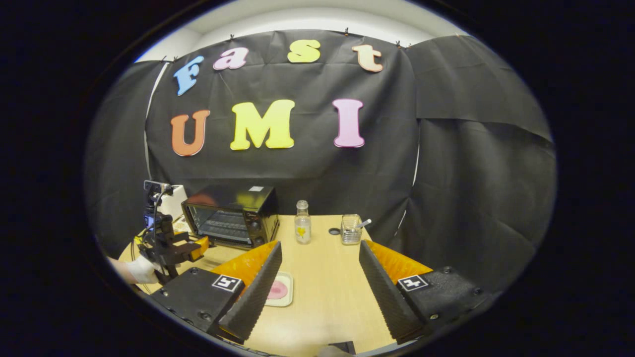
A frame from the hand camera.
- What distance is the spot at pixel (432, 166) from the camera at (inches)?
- I'd estimate 27 in.
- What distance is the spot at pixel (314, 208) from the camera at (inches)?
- I'd estimate 34 in.
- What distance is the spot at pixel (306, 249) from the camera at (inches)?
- I'd estimate 21 in.
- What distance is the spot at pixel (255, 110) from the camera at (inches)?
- I'd estimate 27 in.
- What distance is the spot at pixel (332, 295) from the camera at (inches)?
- I'd estimate 13 in.
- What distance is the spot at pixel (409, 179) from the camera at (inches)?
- I'd estimate 33 in.
